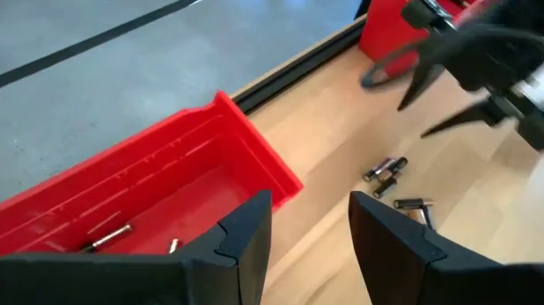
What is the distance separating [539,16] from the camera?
20.7 cm

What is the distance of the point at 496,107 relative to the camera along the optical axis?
0.810 feet

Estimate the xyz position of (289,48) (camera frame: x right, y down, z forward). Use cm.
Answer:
(9.6, -58.1, 159.8)

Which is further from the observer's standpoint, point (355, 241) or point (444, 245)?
point (355, 241)

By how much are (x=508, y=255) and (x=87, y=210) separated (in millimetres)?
408

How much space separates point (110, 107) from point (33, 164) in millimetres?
369

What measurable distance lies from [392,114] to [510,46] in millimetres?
180

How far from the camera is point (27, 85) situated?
4.304ft

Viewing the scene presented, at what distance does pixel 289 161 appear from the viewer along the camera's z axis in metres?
0.32

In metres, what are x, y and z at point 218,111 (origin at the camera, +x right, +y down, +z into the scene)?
(-0.045, -0.035, 0.241)

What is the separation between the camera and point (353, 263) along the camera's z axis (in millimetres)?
276

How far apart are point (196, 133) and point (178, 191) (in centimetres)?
8.1

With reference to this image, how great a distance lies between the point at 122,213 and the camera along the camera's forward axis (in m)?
0.26

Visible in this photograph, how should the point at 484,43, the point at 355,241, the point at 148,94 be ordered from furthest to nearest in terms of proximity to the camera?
the point at 148,94
the point at 484,43
the point at 355,241

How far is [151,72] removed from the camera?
1.42 metres

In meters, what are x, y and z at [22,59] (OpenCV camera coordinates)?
(-1.192, -0.446, 1.381)

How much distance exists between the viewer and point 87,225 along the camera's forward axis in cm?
23.3

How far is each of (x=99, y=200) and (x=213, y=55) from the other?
1.42 metres

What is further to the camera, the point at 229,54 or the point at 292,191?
the point at 229,54

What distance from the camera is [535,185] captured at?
1.125 ft

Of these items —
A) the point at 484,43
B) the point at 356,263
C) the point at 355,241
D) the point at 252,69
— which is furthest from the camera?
the point at 252,69

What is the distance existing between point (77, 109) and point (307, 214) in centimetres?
135.9

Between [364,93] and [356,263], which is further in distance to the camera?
[364,93]
